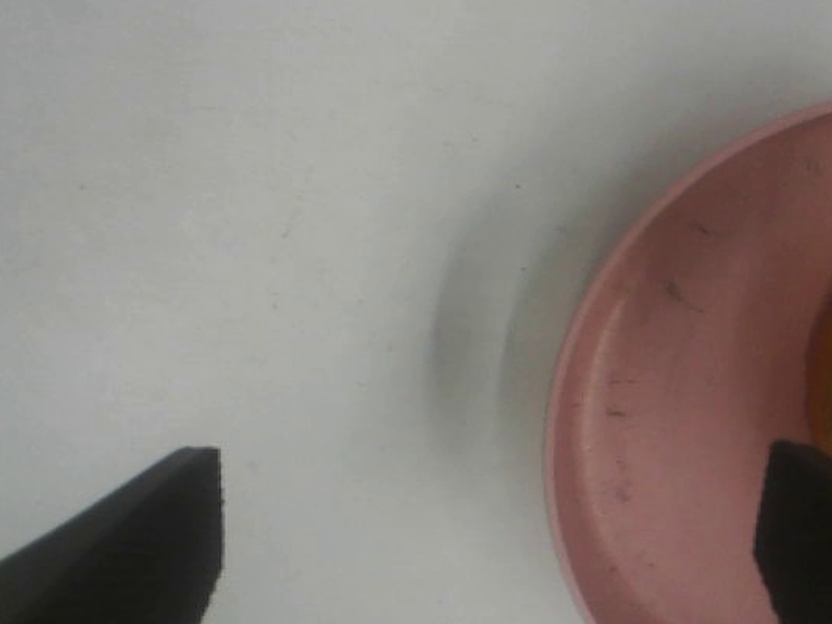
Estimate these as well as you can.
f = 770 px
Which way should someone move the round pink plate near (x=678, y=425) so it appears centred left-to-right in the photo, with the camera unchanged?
left

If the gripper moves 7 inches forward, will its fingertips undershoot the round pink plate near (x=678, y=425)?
no

